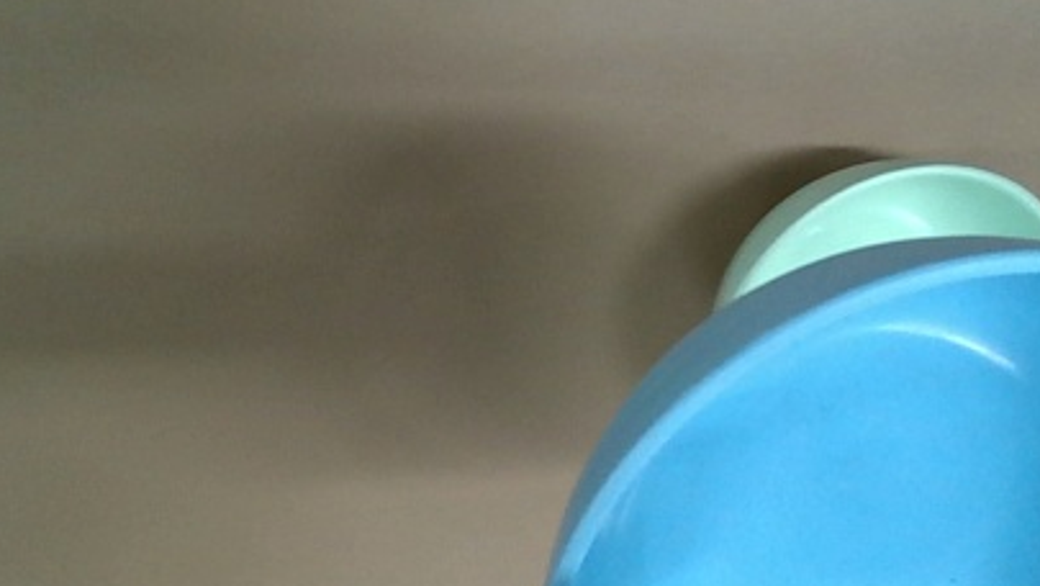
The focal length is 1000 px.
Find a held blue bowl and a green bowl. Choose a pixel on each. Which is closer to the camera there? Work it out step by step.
Held blue bowl: pixel (987, 535), depth ≈ 19.7 cm
Green bowl: pixel (884, 217), depth ≈ 35.4 cm
Depths: 19.7 < 35.4
Answer: held blue bowl
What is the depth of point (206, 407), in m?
0.368
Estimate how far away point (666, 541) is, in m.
0.190
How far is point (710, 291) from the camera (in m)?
0.387
